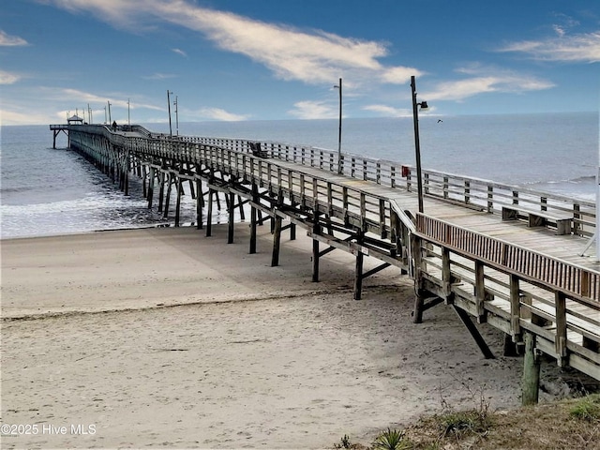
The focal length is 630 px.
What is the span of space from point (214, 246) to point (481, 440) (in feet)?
65.2

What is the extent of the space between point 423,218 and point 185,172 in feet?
77.2

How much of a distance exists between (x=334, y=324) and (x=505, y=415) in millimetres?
6900

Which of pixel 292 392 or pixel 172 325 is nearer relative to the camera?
pixel 292 392

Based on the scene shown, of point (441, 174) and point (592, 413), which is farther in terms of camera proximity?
point (441, 174)

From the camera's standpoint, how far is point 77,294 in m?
18.7

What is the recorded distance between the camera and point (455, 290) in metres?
11.6

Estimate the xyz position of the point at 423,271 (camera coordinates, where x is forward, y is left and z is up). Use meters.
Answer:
(12.88, -2.51, -0.94)

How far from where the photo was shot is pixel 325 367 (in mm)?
12031

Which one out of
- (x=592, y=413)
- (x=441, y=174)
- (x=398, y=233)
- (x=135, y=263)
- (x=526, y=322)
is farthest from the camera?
(x=135, y=263)

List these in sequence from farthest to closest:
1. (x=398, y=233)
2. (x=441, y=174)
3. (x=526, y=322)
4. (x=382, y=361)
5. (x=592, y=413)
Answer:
(x=441, y=174)
(x=398, y=233)
(x=382, y=361)
(x=526, y=322)
(x=592, y=413)

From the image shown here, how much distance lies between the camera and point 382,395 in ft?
34.5

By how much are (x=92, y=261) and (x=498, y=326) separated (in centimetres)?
1722

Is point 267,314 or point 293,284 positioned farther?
point 293,284

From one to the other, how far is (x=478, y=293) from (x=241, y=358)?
4.90 metres

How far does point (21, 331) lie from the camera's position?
15.1 m

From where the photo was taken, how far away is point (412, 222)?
44.9 feet

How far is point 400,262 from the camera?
14773mm

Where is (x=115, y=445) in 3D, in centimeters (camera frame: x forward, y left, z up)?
(906, 264, -316)

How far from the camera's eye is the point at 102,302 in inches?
704

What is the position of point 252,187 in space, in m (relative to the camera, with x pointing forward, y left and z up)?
(24.89, 1.86, 1.49)

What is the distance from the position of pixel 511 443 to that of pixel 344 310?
28.8 ft

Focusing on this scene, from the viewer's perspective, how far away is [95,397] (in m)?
11.0
